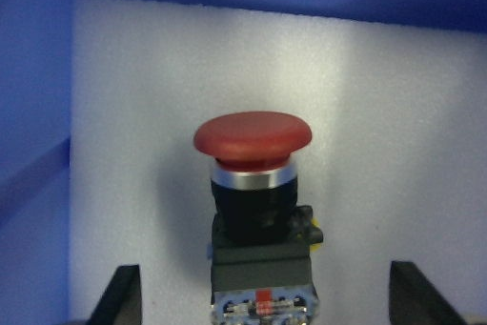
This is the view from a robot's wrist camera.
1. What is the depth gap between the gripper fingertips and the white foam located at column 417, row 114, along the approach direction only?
19 mm ahead.
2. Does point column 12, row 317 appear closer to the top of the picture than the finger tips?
No.
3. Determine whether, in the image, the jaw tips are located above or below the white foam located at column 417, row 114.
In the image, the jaw tips are below the white foam located at column 417, row 114.
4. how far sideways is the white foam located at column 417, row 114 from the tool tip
About 61 mm to the right, I think.
